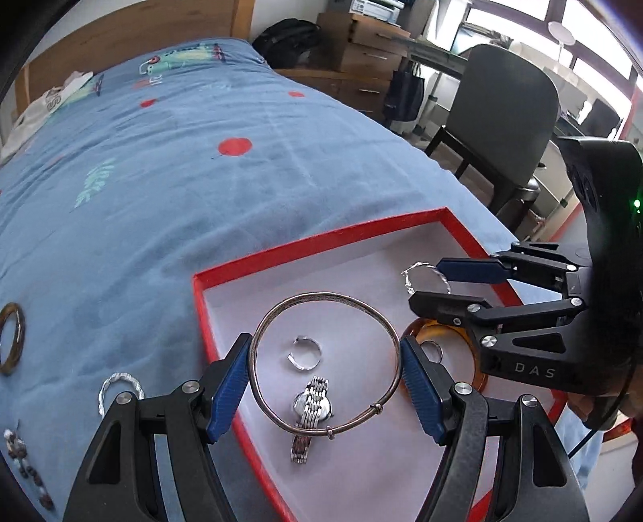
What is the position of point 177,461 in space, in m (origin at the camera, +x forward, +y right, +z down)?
(0.040, -0.038, 0.048)

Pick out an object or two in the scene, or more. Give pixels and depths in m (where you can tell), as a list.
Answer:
- open silver ring [306,353]
- silver watch [314,406]: 0.121 m
- red tray [314,241]: 0.153 m
- brown bangle [10,337]
- beaded bracelet [24,462]
- thin silver bangle [322,296]

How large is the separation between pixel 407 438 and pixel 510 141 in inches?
35.44

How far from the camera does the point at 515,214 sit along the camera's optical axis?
0.936 metres

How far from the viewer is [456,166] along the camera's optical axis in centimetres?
145.6

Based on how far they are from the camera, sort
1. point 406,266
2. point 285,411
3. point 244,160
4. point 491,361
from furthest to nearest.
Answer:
point 244,160
point 406,266
point 285,411
point 491,361

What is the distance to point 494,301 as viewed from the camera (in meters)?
0.167

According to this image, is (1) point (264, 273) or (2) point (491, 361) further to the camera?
(1) point (264, 273)

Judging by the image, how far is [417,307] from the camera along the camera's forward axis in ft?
0.491

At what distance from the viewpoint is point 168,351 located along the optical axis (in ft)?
0.402

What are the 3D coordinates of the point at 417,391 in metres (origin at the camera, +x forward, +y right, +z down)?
(0.085, 0.036, 0.047)

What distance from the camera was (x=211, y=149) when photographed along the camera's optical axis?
0.253 metres

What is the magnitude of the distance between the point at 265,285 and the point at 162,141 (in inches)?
11.32

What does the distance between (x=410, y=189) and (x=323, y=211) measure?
117mm

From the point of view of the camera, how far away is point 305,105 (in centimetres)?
39.8

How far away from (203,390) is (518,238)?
147.1cm

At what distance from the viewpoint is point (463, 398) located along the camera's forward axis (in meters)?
0.065

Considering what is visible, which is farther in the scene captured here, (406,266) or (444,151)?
(444,151)
